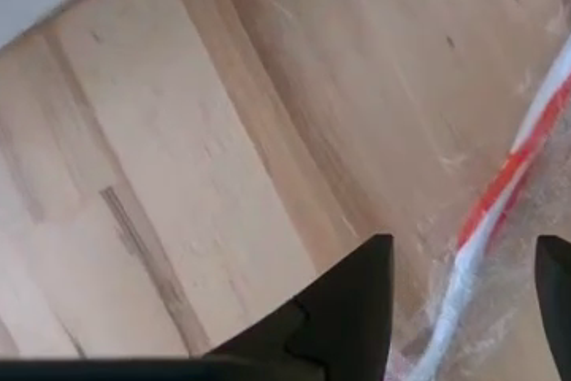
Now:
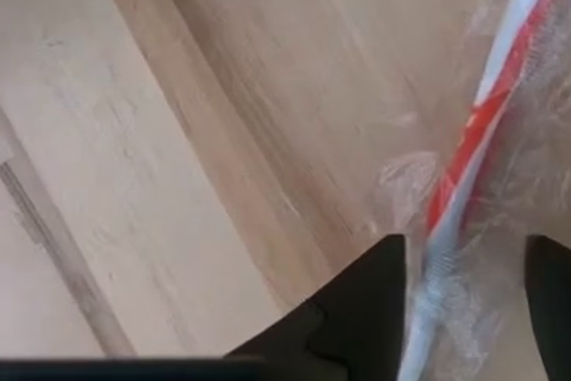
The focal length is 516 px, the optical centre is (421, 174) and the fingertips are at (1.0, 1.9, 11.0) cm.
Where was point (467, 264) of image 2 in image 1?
[491, 277]
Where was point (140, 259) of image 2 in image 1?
[221, 270]
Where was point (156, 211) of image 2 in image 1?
[237, 231]
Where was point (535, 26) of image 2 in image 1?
[564, 98]
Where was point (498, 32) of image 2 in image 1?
[533, 100]
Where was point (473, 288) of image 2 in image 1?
[493, 293]
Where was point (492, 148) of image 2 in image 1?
[520, 187]
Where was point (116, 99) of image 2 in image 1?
[209, 140]
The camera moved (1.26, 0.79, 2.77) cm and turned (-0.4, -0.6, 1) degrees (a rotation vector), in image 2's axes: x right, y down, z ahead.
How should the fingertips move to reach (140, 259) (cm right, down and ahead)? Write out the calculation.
In image 1: (221, 270)
Lens distortion: small
Corrected for the turn = (221, 270) rotated by (0.4, 0.6, -1) degrees = (229, 269)
Parallax in x = 229 - 140 = 89 px
Pixels from centre = 229 - 421 = -192 px
Depth = (focal length × move right - pixels from centre × move ahead) / parallax = (516 × 1.26 - (-192) × 2.77) / 89 = (650.16 - (-531.84)) / 89 = 1182 / 89 = 13.3 cm
Right of the camera = (x - centre x) × depth / focal length = (140 - 421) × 13.3 / 516 = -7.2 cm
Down from the camera = (y - centre y) × depth / focal length = (259 - 174) × 13.3 / 516 = 2.2 cm
From the fingertips = (right, down, depth) - fingertips = (-7.2, 2.2, 13.3) - (1.0, 1.9, 11.0) = (-8.2, 0.3, 2.3) cm
If I closed now, would that point be between the fingertips? no
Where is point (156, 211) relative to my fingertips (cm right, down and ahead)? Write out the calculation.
In image 1: (237, 231)
Lens distortion: small
Corrected for the turn = (237, 231) rotated by (0.4, 0.6, -1) degrees = (244, 230)
Parallax in x = 244 - 156 = 88 px
Pixels from centre = 244 - 421 = -177 px
Depth = (focal length × move right - pixels from centre × move ahead) / parallax = (516 × 1.26 - (-177) × 2.77) / 88 = (650.16 - (-490.29)) / 88 = 1140.45 / 88 = 13.0 cm
Right of the camera = (x - centre x) × depth / focal length = (156 - 421) × 13.0 / 516 = -6.7 cm
Down from the camera = (y - centre y) × depth / focal length = (211 - 174) × 13.0 / 516 = 0.9 cm
From the fingertips = (right, down, depth) - fingertips = (-6.7, 0.9, 13.0) - (1.0, 1.9, 11.0) = (-7.7, -1.0, 2.0) cm
If I closed now, would that point be between the fingertips? no
